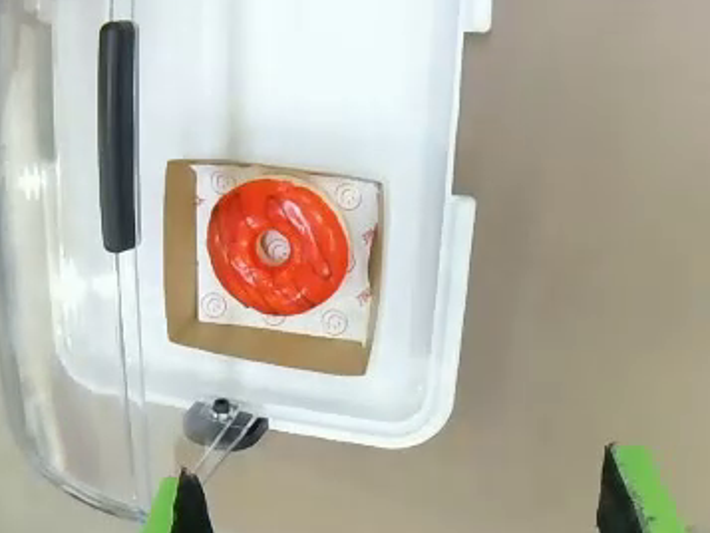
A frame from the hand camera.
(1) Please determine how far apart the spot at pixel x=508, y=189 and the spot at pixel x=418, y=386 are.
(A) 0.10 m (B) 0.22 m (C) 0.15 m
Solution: (C) 0.15 m
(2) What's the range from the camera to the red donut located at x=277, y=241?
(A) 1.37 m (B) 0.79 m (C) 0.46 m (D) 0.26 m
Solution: (C) 0.46 m
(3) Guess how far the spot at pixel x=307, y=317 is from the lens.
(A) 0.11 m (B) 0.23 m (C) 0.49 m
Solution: (C) 0.49 m
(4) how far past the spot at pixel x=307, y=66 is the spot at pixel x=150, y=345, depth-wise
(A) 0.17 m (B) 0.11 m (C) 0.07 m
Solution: (C) 0.07 m
